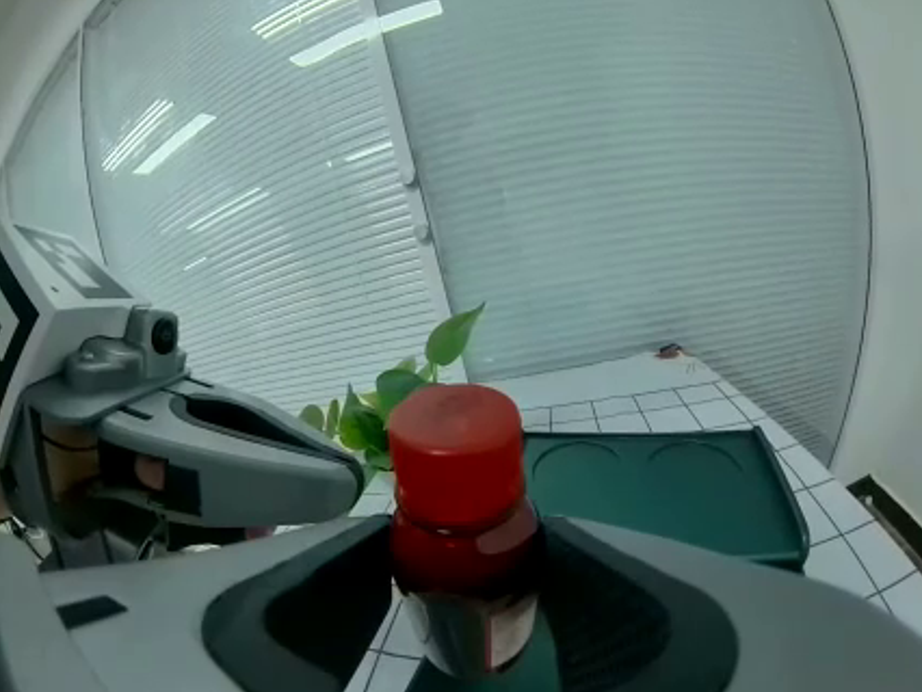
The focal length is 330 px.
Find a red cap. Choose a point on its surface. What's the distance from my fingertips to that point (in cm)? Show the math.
Where the fingertips would meet: pixel (446, 512), depth ≈ 10.7 cm
Red cap: pixel (455, 435), depth ≈ 8.0 cm
Forward = object depth - fingertip depth = 8.0 - 10.7 = -2.7 cm
Right of the fingertips ≈ 0.4 cm
Down from the fingertips ≈ -3.4 cm
Total distance = sqrt(forward^2 + right^2 + down^2) = sqrt((-2.7)^2 + 0.4^2 + (-3.4)^2) = 4.4 cm
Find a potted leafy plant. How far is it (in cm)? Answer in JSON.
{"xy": [356, 420], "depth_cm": 34.2}
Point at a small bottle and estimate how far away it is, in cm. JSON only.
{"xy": [466, 554], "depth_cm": 8.4}
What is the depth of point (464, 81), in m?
0.516
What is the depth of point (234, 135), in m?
0.584
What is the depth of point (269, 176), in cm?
61.3
